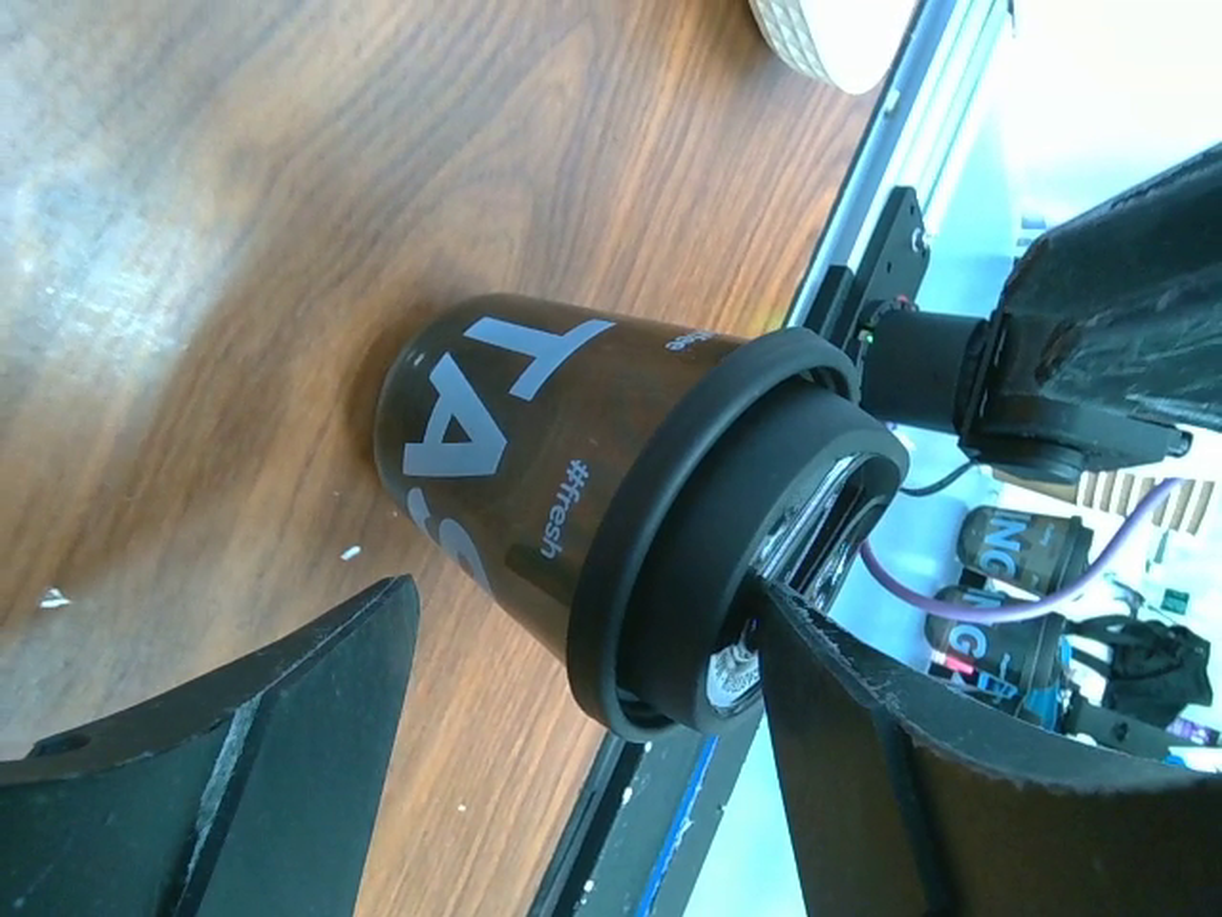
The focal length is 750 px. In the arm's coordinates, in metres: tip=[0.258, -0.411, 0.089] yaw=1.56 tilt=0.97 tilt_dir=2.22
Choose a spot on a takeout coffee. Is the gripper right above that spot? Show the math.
Takeout coffee: pixel (516, 459)
Going straight down, the gripper lands at: (582, 587)
Error right in the picture ≈ -0.004 m
Error up in the picture ≈ 0.025 m
Picture right, in the arm's axes = (cos(yaw), sin(yaw)) = (cos(1.56), sin(1.56)) = (0.011, 1.000)
Picture up, in the arm's axes = (-sin(yaw), cos(yaw)) = (-1.000, 0.011)
Move = error right × picture right + error up × picture up = -0.004 × (0.011, 1.000) + 0.025 × (-1.000, 0.011) = (-0.025, -0.004) m
Goal = tip + move = (0.258, -0.411) + (-0.025, -0.004) = (0.233, -0.415) m
Distance to move = √((-0.025)² + (-0.004)²) = 0.025 m
Lined up (within 0.02 m)? 0.025 ≥ 0.02, so no
